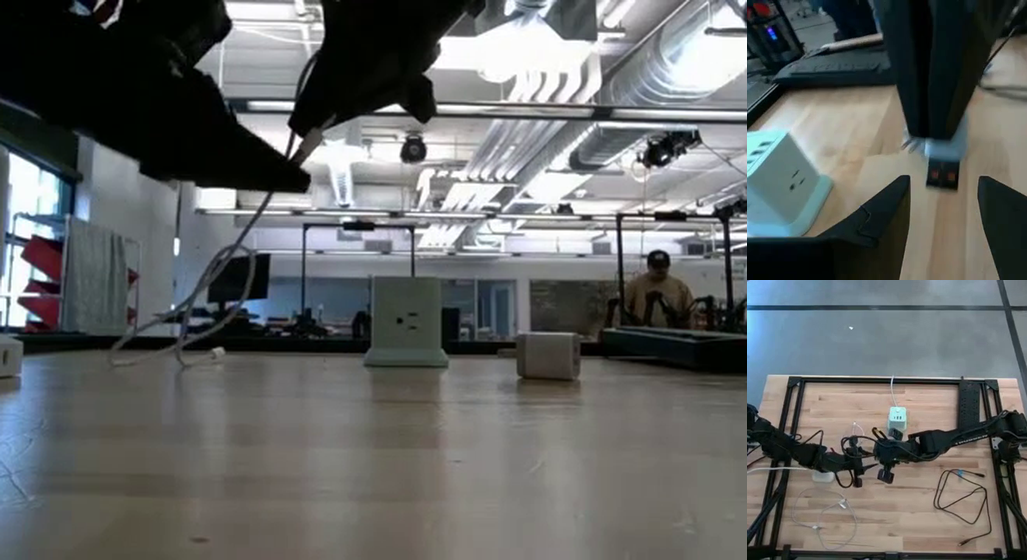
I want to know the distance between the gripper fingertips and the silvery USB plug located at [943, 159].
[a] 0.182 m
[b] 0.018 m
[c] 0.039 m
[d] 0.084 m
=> b
